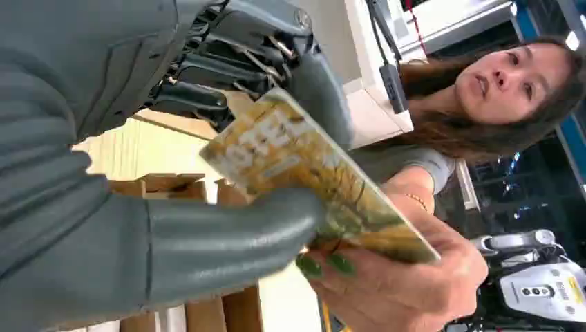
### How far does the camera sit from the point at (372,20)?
0.43 meters

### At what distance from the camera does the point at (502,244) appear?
1.63 meters

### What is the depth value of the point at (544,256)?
1.55 meters

